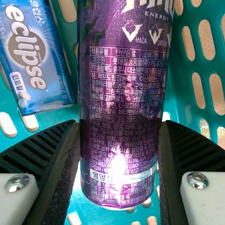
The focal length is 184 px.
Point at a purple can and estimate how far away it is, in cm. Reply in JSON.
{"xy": [123, 89], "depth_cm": 9.1}
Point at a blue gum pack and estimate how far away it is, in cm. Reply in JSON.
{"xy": [31, 54], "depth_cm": 11.6}
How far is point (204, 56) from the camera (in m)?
0.11
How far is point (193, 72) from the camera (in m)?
0.13
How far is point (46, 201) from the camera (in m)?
0.07
